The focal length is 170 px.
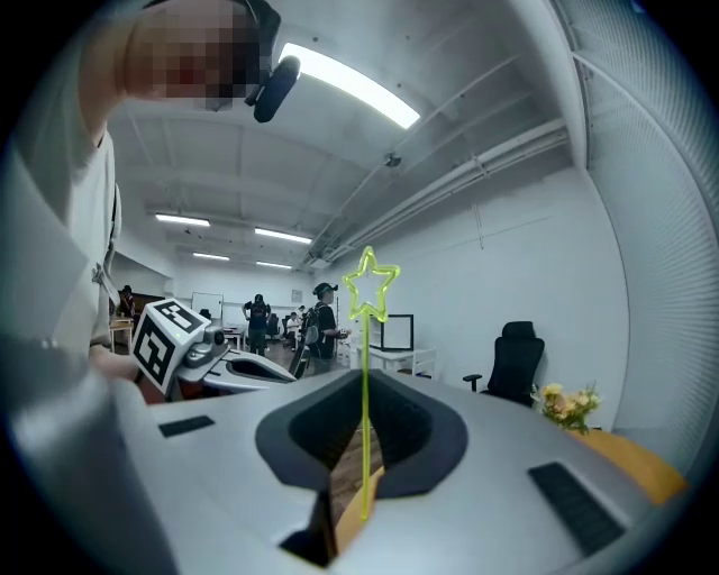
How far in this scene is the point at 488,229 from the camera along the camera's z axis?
1759 millimetres

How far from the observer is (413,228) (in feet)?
9.392

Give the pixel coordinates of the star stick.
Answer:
[364,392]

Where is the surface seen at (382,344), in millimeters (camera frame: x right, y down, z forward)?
(245, 748, 2092)

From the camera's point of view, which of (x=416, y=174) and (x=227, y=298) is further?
(x=227, y=298)

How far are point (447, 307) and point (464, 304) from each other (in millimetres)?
251

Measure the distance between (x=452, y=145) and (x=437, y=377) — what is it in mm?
3217

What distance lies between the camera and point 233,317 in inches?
203.55

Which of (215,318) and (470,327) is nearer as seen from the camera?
(470,327)

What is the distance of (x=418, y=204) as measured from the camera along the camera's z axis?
7.162ft

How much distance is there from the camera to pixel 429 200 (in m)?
2.041

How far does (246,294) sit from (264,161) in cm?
457.3

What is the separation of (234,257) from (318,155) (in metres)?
4.657

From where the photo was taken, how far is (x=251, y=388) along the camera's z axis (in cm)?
15.0

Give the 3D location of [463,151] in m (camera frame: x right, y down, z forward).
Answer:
(1.360, -1.834, 1.744)

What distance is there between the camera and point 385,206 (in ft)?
10.686

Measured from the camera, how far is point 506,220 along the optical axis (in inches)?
61.52

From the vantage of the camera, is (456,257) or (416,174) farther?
(416,174)
